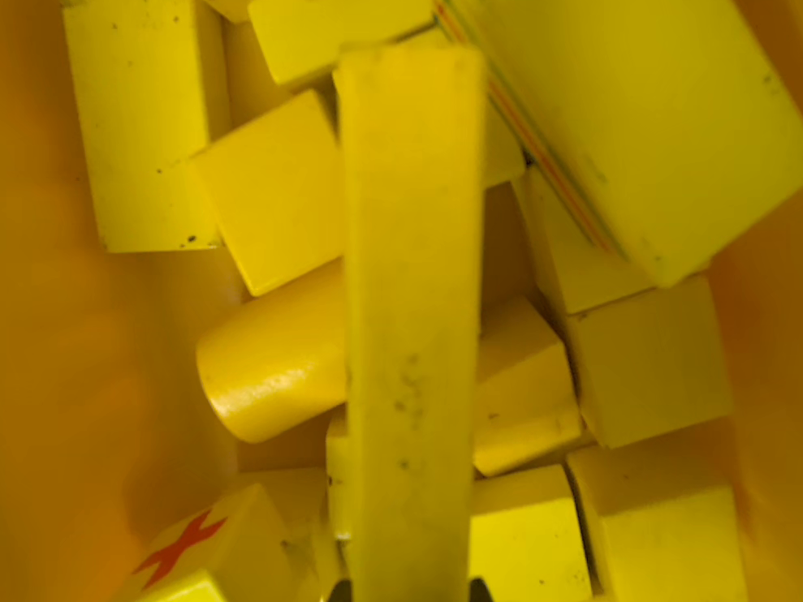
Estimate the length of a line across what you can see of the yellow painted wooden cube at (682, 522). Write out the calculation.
Actual size ≈ 3.1 cm
Edge pixels: (591, 545), (735, 509)
Apparent size = √((735 - 591)² + (545 - 509)²) = 148 px
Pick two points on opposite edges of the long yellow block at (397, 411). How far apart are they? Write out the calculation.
Actual size ≈ 1.5 cm
Edge pixels: (348, 412), (472, 410)
Apparent size = √((472 - 348)² + (412 - 410)²) = 124 px
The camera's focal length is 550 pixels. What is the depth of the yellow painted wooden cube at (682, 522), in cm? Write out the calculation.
Distance from the camera = focal length · actual size / apparent size = 550 · 3.1 / 148 = 11.5 cm
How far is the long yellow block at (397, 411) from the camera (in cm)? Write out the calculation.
Distance from the camera = focal length · actual size / apparent size = 550 · 1.5 / 124 = 6.7 cm
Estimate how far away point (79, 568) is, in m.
0.112
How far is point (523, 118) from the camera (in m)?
0.092
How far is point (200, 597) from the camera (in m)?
0.097
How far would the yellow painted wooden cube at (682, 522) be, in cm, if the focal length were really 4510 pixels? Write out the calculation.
Distance from the camera = focal length · actual size / apparent size = 4510 · 3.1 / 148 = 94.5 cm
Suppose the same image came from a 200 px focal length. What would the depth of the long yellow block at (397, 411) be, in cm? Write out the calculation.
Distance from the camera = focal length · actual size / apparent size = 200 · 1.5 / 124 = 2.4 cm
